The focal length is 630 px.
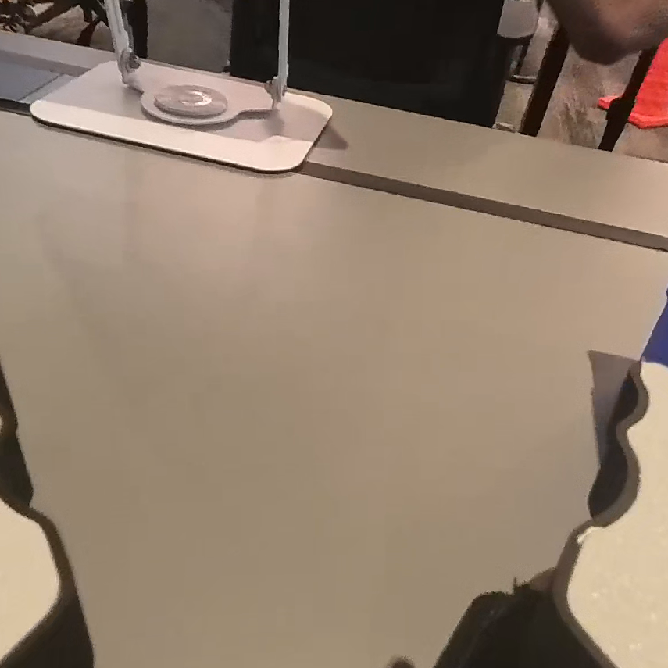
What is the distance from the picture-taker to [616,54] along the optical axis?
846mm

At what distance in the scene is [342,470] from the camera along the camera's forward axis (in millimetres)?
276

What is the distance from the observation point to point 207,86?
0.58m

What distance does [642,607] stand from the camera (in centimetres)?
7.0

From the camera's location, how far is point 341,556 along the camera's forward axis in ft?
0.80

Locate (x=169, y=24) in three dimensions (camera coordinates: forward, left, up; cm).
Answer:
(175.5, 44.6, 82.3)

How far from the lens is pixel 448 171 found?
53.7cm

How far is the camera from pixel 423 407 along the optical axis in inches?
12.37

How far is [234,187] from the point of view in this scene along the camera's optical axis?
1.535 ft

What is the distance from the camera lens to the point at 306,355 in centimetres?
33.3

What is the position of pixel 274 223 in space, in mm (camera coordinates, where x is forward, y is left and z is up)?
(434, 41, 73)
